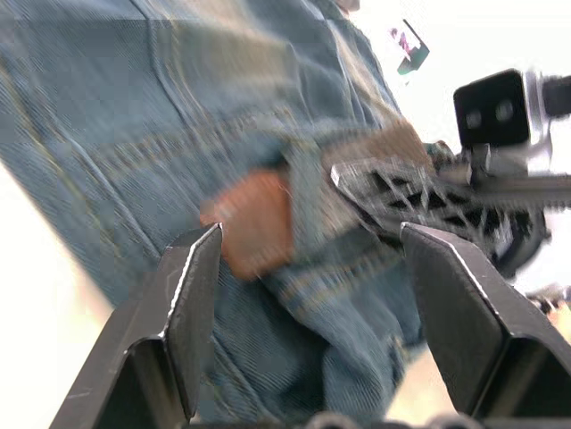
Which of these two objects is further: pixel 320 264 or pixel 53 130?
pixel 320 264

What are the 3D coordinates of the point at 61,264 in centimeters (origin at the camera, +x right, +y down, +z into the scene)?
(-5.9, 1.3, 9.1)

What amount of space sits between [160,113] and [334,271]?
89mm

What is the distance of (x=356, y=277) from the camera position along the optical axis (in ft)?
0.47

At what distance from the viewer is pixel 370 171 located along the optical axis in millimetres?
146

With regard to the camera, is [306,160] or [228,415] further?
[306,160]

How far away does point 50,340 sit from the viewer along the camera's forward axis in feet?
0.27

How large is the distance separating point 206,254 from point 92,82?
0.08 metres

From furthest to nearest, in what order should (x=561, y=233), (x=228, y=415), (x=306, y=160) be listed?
(x=561, y=233) → (x=306, y=160) → (x=228, y=415)

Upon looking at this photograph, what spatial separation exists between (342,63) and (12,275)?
0.994ft

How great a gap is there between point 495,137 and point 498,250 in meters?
0.06

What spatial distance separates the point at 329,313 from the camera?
0.383ft

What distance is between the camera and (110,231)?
10.2 cm

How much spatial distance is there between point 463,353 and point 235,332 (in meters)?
0.07

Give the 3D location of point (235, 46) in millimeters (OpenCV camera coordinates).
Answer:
(-28, -95, 198)

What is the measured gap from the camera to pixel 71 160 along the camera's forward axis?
104 millimetres

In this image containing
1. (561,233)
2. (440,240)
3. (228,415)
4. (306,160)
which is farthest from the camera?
(561,233)

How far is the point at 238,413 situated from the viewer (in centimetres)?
10.3

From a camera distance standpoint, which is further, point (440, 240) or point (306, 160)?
point (306, 160)

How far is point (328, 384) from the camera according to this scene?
4.16 inches

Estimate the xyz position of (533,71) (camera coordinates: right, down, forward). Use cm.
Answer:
(12.0, -6.9, 16.7)

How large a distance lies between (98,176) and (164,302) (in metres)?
0.06

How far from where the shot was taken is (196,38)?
6.72 inches
